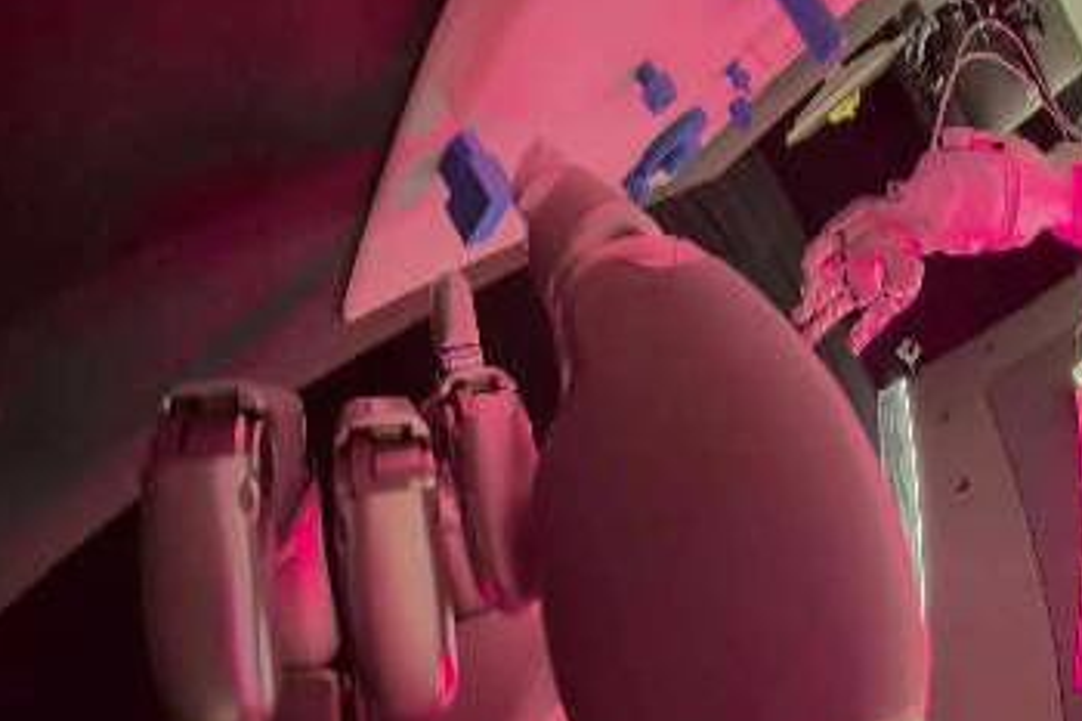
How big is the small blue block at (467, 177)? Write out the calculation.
Real size ≈ 2.8 cm
Edge pixels: (451, 145), (493, 228)
Size in the image = √((493 − 451)² + (228 − 145)²) = 93 px
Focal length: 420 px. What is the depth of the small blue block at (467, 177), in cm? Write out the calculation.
Distance from the camera = focal length × real size ÷ size in the image = 420 × 2.8 ÷ 93 = 12.6 cm
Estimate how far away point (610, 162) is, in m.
0.258
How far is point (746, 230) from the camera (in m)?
1.648
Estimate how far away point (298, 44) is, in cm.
6.4
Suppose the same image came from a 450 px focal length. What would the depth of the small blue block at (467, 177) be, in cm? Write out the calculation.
Distance from the camera = focal length × real size ÷ size in the image = 450 × 2.8 ÷ 93 = 13.5 cm
